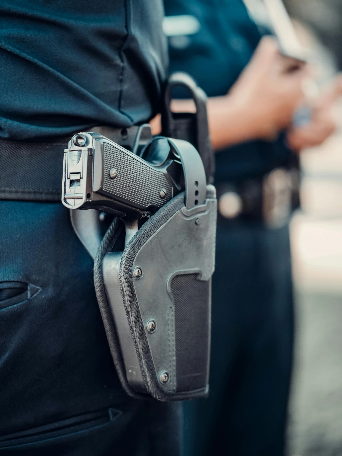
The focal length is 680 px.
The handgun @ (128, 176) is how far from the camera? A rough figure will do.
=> 63 centimeters.
